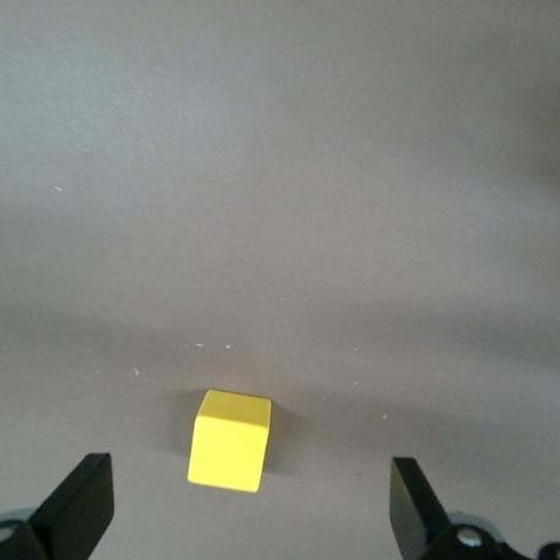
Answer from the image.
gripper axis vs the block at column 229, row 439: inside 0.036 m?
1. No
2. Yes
1

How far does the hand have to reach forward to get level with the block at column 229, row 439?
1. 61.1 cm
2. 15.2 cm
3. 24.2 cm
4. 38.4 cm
2

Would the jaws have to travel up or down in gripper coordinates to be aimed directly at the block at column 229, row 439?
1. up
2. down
2

